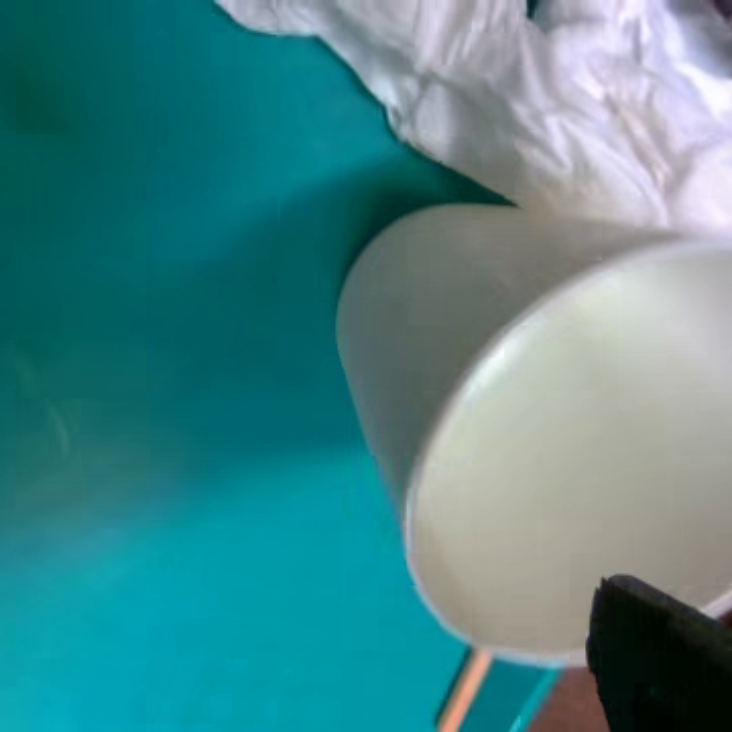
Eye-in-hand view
My fingers reach the white cup near (602, 407) once I move 7.1 centimeters right, 0.1 centimeters up and 5.5 centimeters forward.
